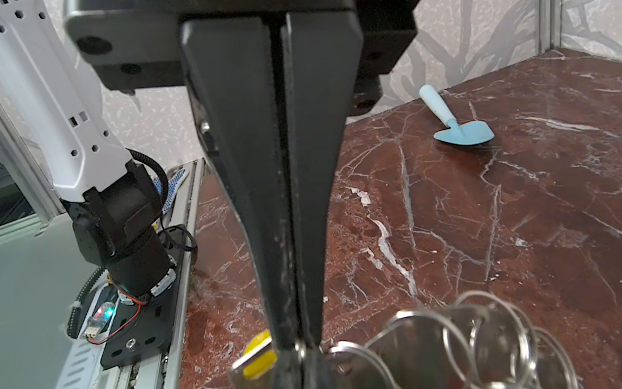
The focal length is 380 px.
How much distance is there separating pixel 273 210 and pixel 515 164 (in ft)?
1.523

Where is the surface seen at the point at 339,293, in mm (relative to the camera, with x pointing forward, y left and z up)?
(397, -27, -90)

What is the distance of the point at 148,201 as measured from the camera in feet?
1.319

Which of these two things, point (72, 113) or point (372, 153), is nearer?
point (72, 113)

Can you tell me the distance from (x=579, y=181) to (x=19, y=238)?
2.791 feet

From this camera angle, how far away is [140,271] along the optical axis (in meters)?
0.426

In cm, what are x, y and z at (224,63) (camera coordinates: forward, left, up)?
(8.8, 2.1, 2.9)

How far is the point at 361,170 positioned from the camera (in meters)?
0.562

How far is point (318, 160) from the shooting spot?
0.317 feet

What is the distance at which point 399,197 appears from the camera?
491mm

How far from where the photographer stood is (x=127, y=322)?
0.425 m

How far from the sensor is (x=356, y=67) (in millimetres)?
97

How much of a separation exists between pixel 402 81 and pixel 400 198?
0.362 metres

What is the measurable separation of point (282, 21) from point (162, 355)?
384mm

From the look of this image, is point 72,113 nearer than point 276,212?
No

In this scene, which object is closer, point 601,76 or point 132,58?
point 132,58

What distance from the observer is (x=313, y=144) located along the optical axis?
3.77 inches

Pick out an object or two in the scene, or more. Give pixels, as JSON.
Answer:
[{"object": "yellow tag", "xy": [259, 364]}]
